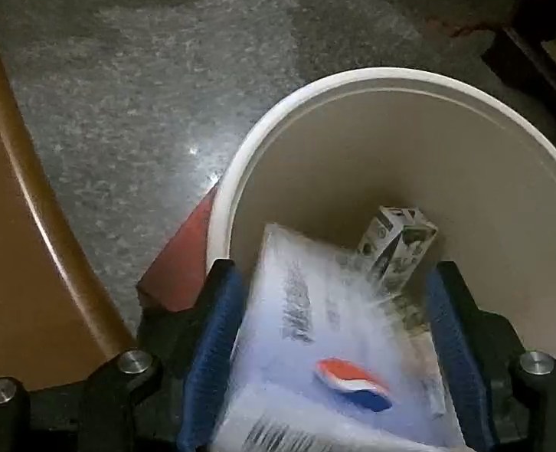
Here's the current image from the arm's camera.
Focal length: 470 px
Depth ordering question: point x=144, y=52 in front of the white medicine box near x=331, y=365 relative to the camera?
no
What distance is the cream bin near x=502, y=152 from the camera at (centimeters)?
31.1 cm
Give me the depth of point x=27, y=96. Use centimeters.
61.8 cm
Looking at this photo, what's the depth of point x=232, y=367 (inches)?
3.9 in
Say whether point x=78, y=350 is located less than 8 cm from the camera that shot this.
no
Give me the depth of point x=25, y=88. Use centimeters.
62.1 cm
